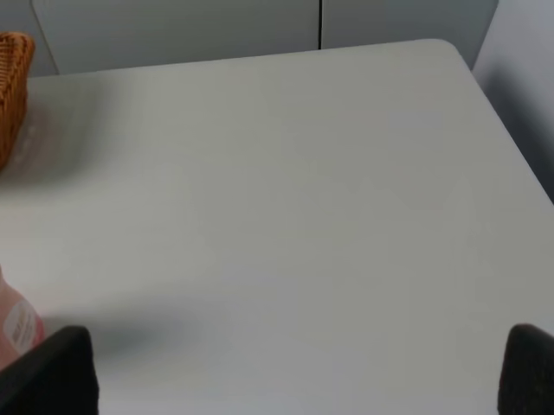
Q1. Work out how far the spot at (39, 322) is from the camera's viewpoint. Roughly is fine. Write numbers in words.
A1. Forty centimetres.

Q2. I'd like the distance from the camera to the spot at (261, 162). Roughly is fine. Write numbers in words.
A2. Fifty-three centimetres.

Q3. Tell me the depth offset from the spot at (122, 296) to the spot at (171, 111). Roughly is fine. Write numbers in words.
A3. Sixteen centimetres.

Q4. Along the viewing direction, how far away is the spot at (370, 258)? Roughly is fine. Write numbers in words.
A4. Forty-five centimetres.

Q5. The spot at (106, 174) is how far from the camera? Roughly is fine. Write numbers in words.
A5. Fifty-three centimetres.

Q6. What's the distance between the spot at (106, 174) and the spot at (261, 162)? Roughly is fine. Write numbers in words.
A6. Sixteen centimetres.

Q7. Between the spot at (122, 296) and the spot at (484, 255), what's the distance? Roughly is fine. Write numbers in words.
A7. Thirty centimetres.

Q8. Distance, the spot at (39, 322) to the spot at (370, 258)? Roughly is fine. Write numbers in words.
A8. Twenty-seven centimetres.

